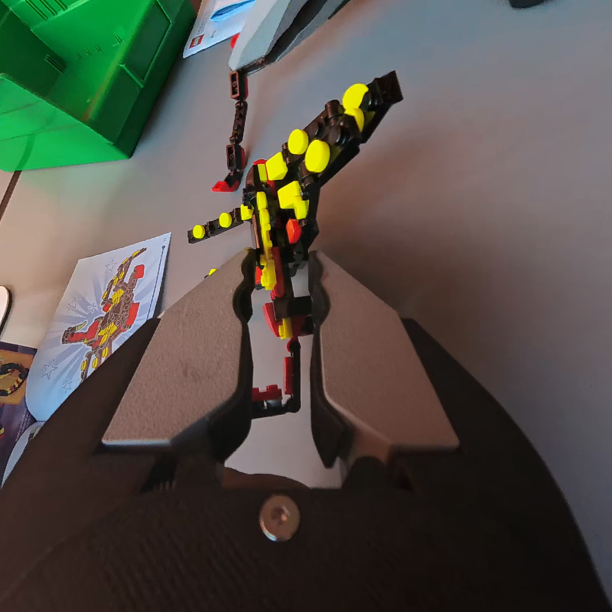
How far apart are the booklet located at (226, 6) and the picture sheet located at (109, 317) in real space, point to point?
1: 21.9 in 2: 40.2 in 3: 73.7 in 4: 11.9 in
4
Is the booklet located at (226, 6) farther from the camera than the picture sheet located at (109, 317), or is it the other way around?
1: the booklet 2: the picture sheet
1
What's the length of the vector from the surface at (548, 475) to the grey table located at (489, 230)?
1: 4.6 in 2: 11.5 in 3: 7.3 in
1
ok so the surface at (332, 297) and the surface at (548, 475), which one is further away from the camera in this shot
1: the surface at (332, 297) 2: the surface at (548, 475)
1
Which sits closer to the camera, the green bin located at (57, 49) or the surface at (205, 423), in this frame?
1: the surface at (205, 423) 2: the green bin located at (57, 49)
1
Relative to the grey table located at (489, 230), how far back does the surface at (380, 162) sit?
1: 2.5 in 2: 1.3 in 3: 4.9 in
2
At what distance from the camera does the surface at (348, 157) appear?
1: 8.8 in 2: 4.0 in
2
